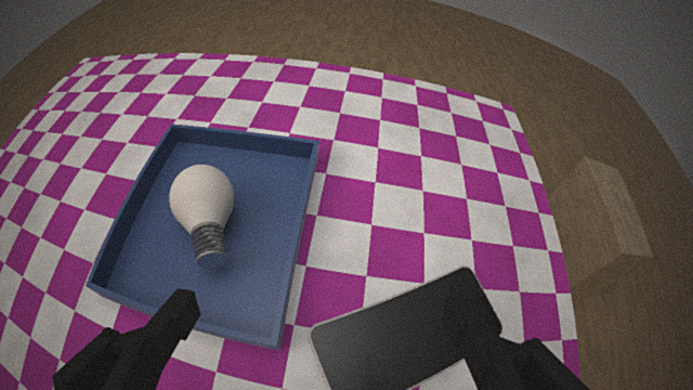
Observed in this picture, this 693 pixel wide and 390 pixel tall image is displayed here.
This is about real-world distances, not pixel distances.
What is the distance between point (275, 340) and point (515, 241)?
25.1 centimetres

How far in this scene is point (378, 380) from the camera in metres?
0.185

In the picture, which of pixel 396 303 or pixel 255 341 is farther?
pixel 396 303

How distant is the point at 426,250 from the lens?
26.2 cm

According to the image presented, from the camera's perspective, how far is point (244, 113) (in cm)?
34.4

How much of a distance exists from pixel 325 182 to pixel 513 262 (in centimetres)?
20.7

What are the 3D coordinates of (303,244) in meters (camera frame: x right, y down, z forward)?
(-0.037, 0.042, 0.253)

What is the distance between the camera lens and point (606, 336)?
0.954m

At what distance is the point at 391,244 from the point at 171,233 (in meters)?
0.199

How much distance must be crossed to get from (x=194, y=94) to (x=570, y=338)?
1.751 feet

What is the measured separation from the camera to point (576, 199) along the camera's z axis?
102.0cm

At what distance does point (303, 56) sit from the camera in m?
1.949

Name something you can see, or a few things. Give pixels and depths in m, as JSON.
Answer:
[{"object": "bulb", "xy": [204, 210], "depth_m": 0.205}, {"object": "phone", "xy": [396, 337], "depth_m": 0.205}, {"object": "tray", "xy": [251, 233], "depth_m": 0.249}]

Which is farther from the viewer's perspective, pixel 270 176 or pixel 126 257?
pixel 270 176

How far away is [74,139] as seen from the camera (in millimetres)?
291

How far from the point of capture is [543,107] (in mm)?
2040

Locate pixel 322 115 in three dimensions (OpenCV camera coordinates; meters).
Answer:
(-0.030, -0.097, 0.356)

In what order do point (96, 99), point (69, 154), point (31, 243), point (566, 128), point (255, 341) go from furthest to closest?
point (566, 128)
point (96, 99)
point (69, 154)
point (31, 243)
point (255, 341)
